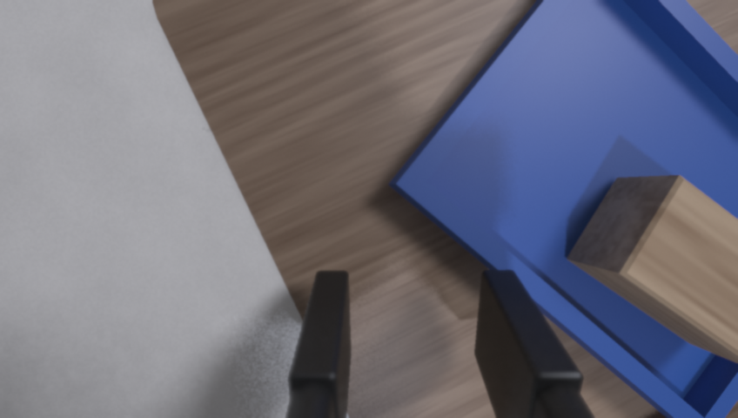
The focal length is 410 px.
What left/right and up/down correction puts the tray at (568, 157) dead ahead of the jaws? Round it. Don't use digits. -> Right five centimetres, then up four centimetres
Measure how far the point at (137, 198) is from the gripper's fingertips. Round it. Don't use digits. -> Eight centimetres
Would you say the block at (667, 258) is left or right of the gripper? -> Right
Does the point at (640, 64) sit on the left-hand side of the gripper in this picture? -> No
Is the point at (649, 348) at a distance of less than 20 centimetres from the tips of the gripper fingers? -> Yes
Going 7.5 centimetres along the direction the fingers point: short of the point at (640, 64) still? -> No
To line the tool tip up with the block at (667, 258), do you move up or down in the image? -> Up
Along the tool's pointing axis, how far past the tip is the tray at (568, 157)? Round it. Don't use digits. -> Three centimetres
